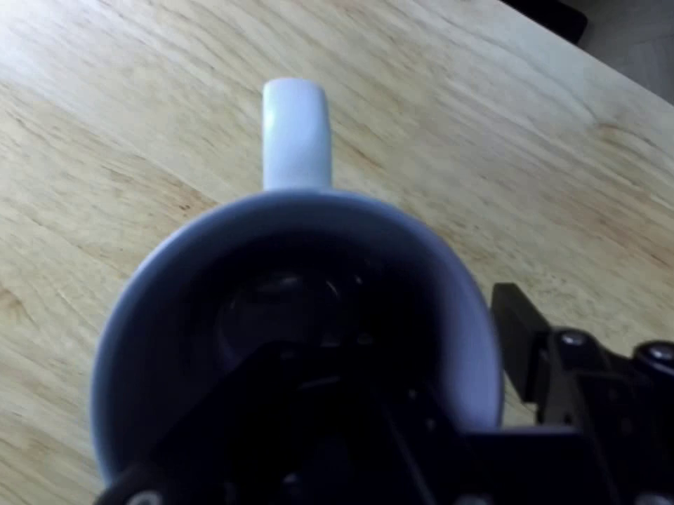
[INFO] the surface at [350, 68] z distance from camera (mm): 227
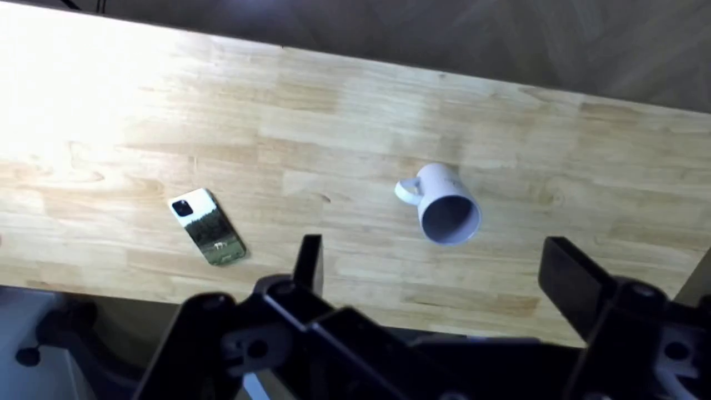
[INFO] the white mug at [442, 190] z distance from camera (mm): 560
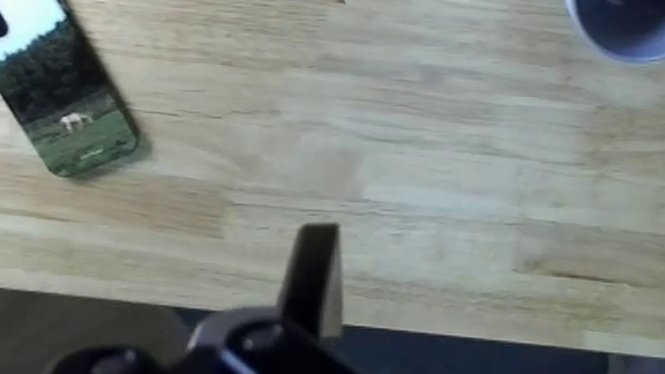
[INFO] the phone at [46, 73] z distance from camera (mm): 623
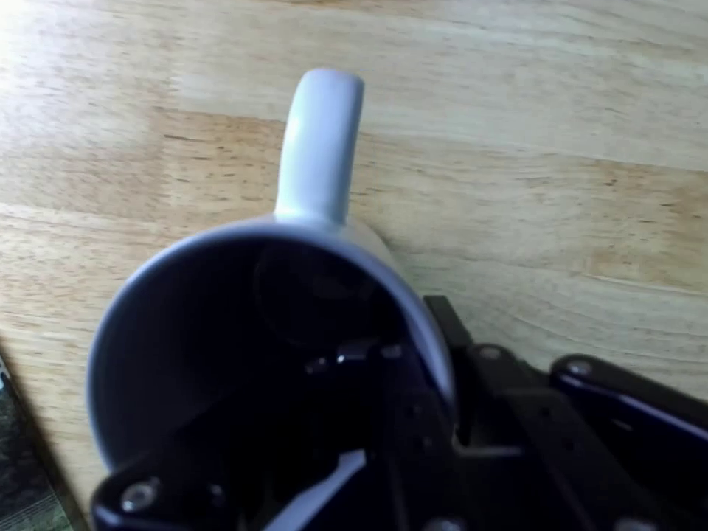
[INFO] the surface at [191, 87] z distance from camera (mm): 237
